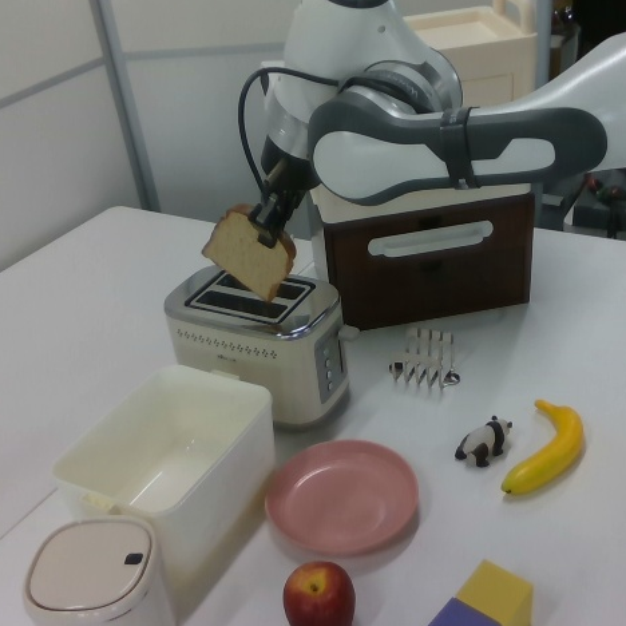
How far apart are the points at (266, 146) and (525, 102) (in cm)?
33.0
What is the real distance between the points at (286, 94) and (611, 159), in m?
0.326
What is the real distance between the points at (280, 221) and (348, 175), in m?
0.265
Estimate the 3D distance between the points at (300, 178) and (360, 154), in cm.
19.9
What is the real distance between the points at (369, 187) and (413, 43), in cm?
15.0
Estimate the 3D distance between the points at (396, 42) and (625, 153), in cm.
23.2
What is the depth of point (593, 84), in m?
0.626
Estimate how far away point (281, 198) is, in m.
0.906
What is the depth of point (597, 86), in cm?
62.4
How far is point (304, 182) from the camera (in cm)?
88.9
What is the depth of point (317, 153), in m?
0.715
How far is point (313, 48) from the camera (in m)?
0.749
